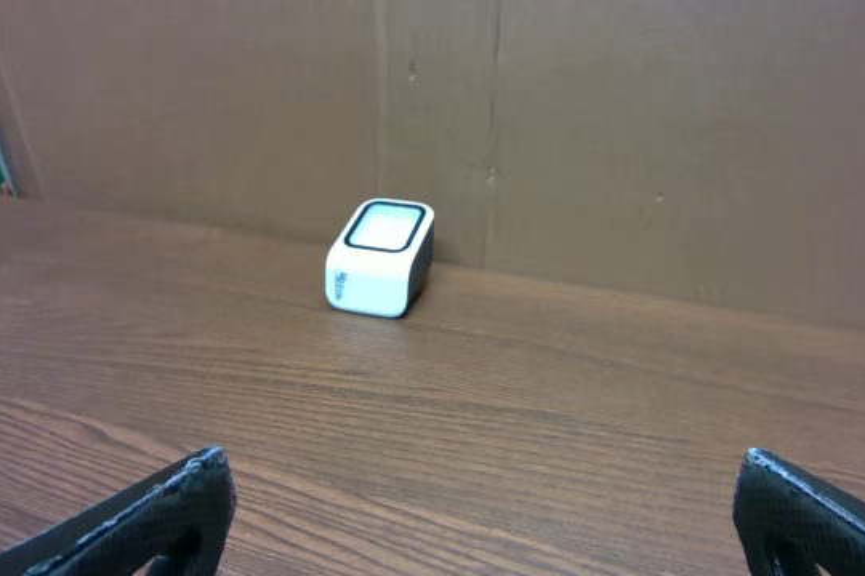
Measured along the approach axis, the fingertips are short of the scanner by 414 mm.
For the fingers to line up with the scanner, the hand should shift 104 mm left.
